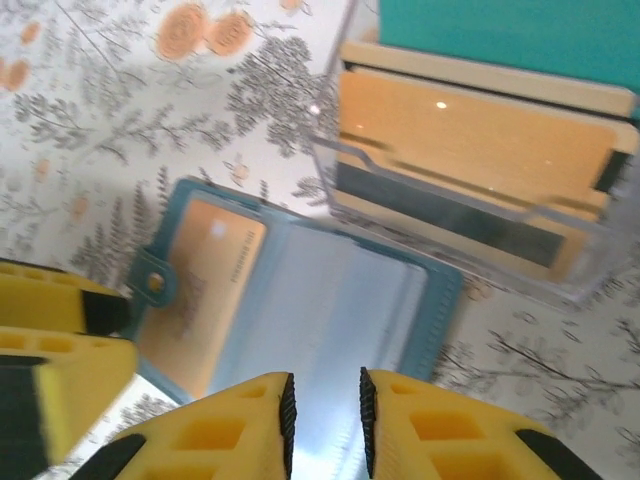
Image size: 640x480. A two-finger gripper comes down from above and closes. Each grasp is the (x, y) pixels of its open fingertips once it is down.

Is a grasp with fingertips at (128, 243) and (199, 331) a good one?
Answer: Yes

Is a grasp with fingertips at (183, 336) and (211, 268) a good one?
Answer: No

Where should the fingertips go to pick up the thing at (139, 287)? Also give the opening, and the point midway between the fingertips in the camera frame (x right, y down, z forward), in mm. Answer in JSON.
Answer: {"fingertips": [[147, 320], [181, 240]], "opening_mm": 44, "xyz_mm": [-80, 21, 196]}

